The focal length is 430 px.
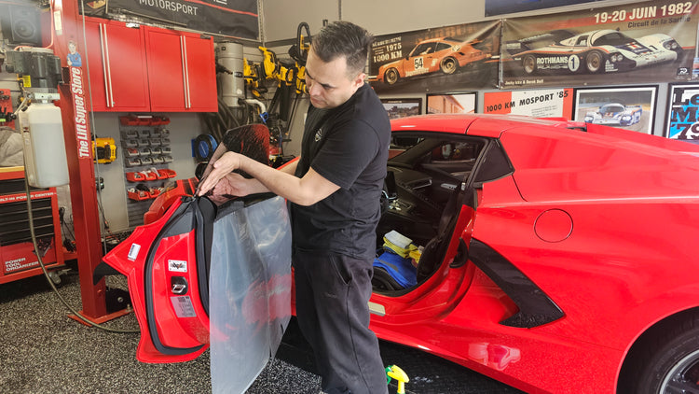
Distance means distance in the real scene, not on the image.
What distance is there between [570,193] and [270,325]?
1.32 meters

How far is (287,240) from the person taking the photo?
1.98m

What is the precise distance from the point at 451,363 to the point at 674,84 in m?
3.40

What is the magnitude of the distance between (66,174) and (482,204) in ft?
7.96

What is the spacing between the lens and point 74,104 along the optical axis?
2.48 metres

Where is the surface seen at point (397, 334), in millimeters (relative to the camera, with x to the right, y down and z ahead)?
(217, 621, 1946)

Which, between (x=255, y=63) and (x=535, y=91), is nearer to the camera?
(x=535, y=91)

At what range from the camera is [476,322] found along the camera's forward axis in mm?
1688

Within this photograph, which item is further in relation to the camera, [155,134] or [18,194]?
[155,134]

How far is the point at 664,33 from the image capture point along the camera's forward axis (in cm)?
376

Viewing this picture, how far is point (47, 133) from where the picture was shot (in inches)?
97.7

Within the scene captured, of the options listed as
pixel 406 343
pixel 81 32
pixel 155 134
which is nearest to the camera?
pixel 406 343

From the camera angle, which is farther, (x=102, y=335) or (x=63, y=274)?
(x=63, y=274)

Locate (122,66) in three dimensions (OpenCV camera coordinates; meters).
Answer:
(-2.31, -1.32, 4.38)

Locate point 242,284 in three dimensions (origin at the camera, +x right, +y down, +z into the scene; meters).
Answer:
(-0.40, 0.33, 1.61)

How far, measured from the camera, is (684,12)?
12.0 ft

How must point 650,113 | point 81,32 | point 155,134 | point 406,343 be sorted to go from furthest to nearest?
point 155,134, point 650,113, point 81,32, point 406,343

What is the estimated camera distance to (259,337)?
1772 mm

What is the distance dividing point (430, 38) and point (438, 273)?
3870 millimetres

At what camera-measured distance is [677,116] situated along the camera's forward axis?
3832 mm

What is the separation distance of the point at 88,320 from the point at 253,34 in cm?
503

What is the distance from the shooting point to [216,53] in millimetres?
5609

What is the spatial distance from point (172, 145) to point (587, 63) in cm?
478
